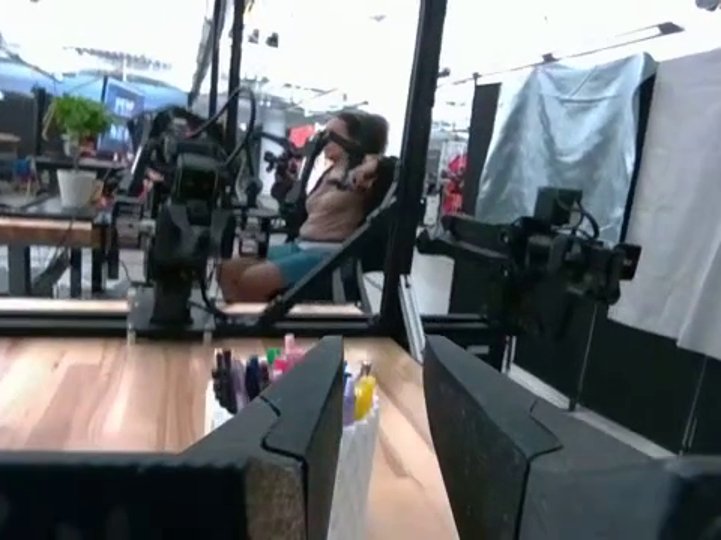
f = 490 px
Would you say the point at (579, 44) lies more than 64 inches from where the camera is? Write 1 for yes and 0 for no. 1
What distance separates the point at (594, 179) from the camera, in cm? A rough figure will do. approximately 206 centimetres
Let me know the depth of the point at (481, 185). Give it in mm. approximately 2455 millimetres
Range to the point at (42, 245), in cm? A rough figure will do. approximately 156 centimetres
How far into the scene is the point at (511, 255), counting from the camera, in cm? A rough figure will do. approximately 84 centimetres
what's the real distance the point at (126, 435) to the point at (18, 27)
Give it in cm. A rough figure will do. approximately 380 centimetres
